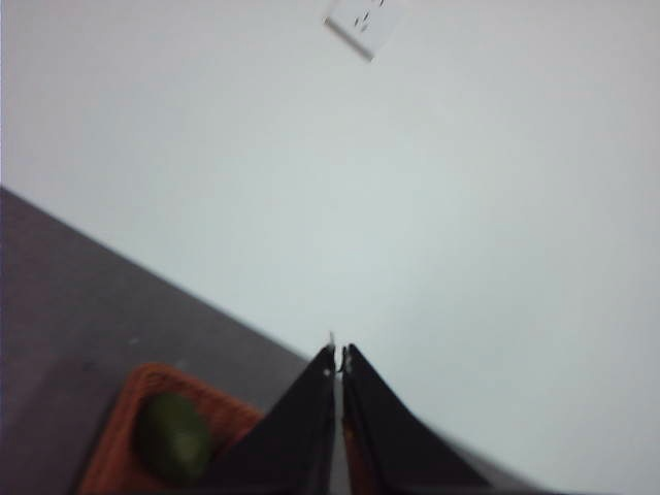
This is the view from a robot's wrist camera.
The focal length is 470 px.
1. Compute the depth of pixel (x=32, y=308) in camera coordinates.
[A] 1008 millimeters [B] 250 millimeters [C] 502 millimeters
C
2. does pixel (x=57, y=265) sit further than 1200 millimeters away from the lens
[A] Yes [B] No
B
3. Find which of pixel (x=174, y=178) and pixel (x=138, y=437) lies farther from the camera.
[A] pixel (x=174, y=178) [B] pixel (x=138, y=437)
A
4. I want to know how far pixel (x=279, y=52) is from the camera.
[A] 421 millimeters [B] 712 millimeters
B
5. How far away from the viewer does pixel (x=589, y=65) sit?
[A] 272 millimeters [B] 157 millimeters [C] 809 millimeters [D] 469 millimeters
C
6. 700 millimeters: is pixel (x=597, y=258) farther than that from the camera?
[A] No [B] Yes
B
7. Could you work out the distance between pixel (x=279, y=52) and pixel (x=138, y=437)?
[A] 340 millimeters [B] 559 millimeters
B
8. how far between pixel (x=174, y=178) and pixel (x=597, y=258)
[A] 507 millimeters [B] 771 millimeters
B
